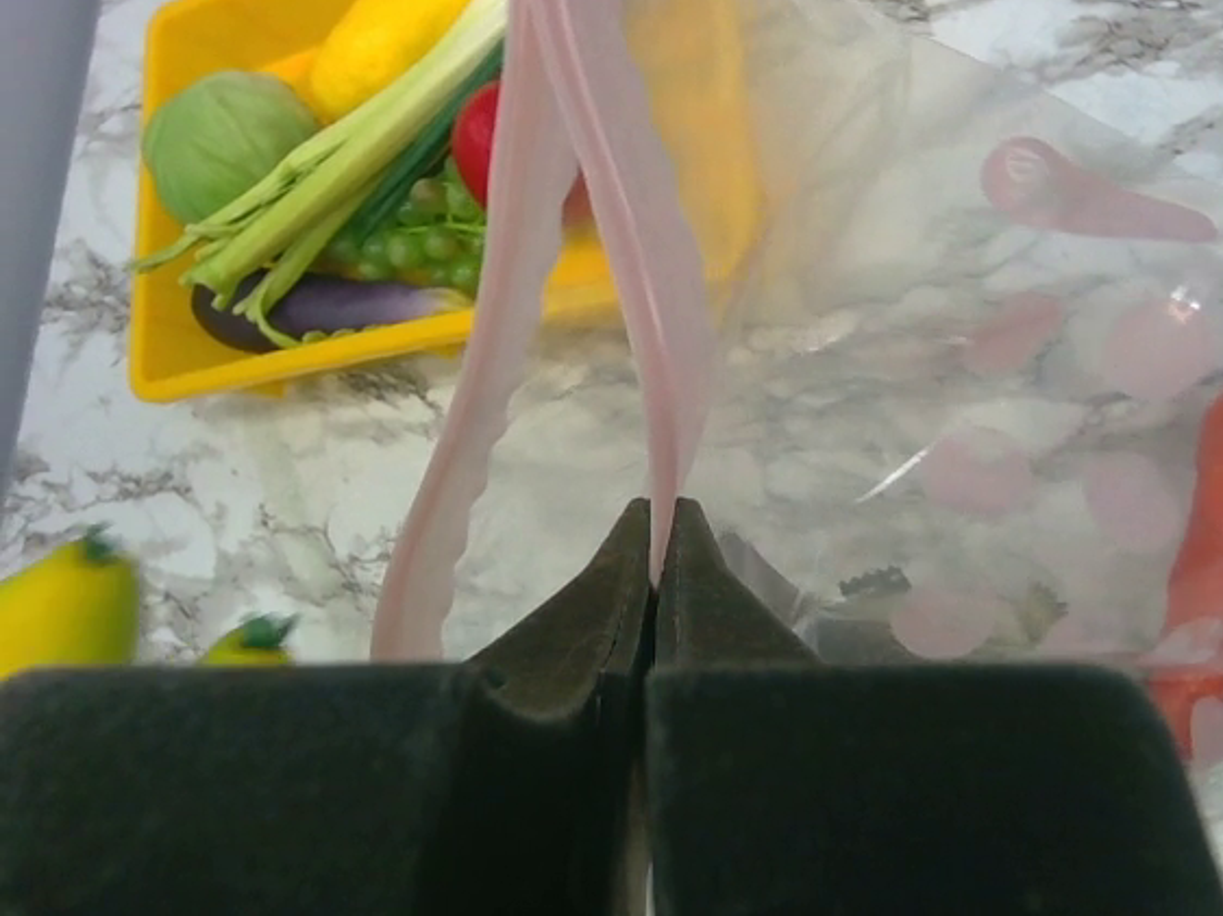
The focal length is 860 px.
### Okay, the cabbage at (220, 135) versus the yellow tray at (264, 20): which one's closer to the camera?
cabbage

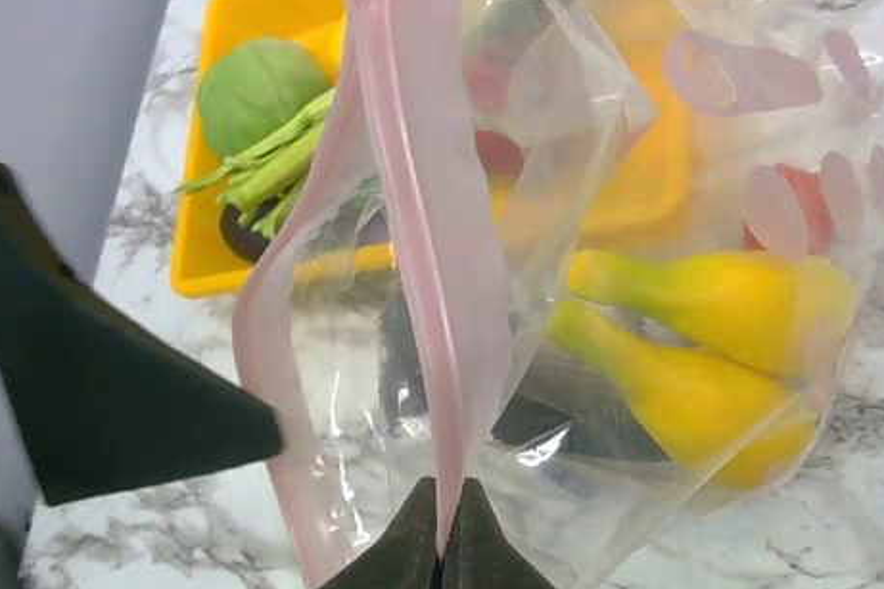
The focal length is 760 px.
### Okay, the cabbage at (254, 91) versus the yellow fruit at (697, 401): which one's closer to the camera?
yellow fruit

